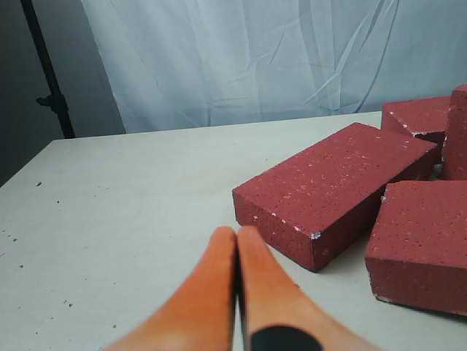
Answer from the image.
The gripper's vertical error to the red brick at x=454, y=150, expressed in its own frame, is 6.3 centimetres down.
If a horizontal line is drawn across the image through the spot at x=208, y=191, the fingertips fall below it.
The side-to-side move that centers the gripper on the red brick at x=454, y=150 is 25.1 centimetres to the right.
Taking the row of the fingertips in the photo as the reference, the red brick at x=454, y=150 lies above it.
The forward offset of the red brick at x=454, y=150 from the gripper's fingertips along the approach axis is 28.9 centimetres.
